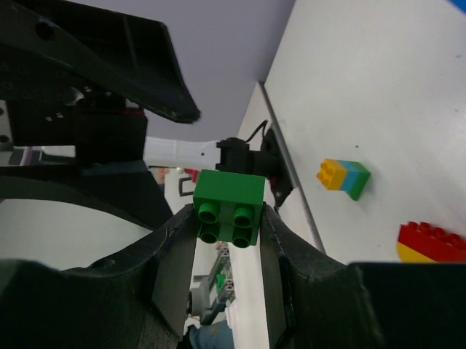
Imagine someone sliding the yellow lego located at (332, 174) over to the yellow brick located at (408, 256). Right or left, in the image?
right
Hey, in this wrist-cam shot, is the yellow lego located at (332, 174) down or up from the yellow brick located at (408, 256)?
up
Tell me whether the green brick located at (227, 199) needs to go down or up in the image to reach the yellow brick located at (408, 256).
down
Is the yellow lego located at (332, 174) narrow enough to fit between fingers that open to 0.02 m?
no
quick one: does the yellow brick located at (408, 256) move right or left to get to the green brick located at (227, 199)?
left
